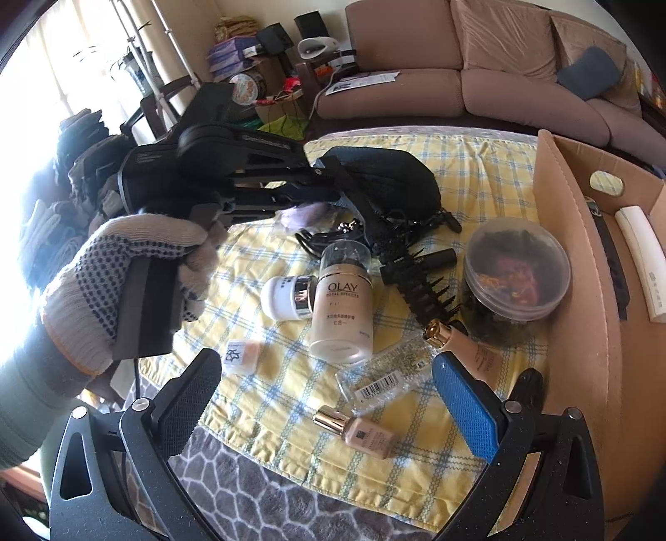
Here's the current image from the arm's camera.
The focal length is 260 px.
The estimated depth of the spot at (529, 324) from the camera is 138 millimetres.
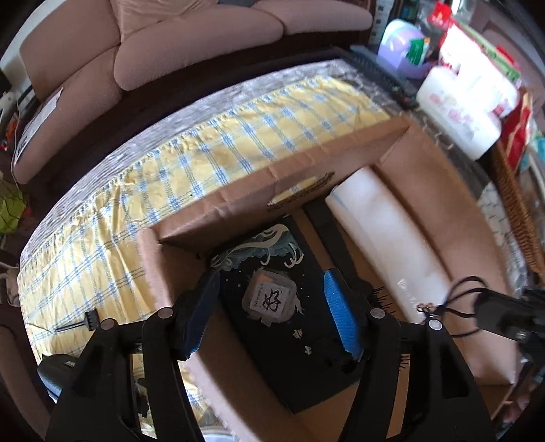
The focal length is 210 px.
The estimated depth of the spot at (146, 193) from the camera is 209 millimetres.
